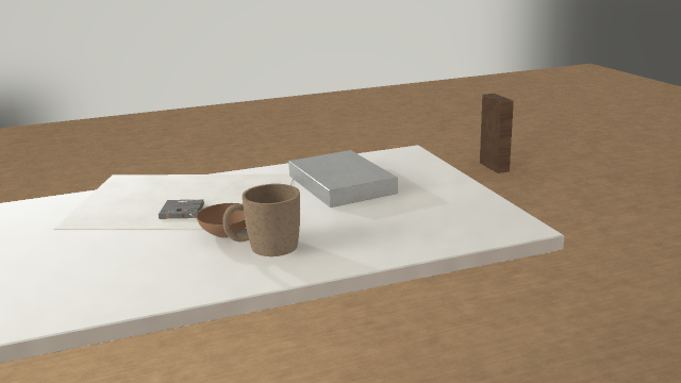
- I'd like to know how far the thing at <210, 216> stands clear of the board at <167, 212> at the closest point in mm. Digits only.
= 51
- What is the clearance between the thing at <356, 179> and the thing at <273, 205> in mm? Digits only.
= 136
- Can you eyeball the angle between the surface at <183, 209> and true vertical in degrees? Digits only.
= 88
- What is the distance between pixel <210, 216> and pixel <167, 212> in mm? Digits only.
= 100
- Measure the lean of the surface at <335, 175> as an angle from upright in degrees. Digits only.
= 90
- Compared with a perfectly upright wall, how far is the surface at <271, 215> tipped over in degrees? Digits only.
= 2
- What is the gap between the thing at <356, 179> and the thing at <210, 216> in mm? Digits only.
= 154
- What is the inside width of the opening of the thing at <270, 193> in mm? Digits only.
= 83
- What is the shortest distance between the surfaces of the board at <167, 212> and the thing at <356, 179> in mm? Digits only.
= 199
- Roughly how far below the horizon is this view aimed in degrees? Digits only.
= 21
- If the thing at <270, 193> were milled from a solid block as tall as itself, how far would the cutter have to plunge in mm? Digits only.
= 89
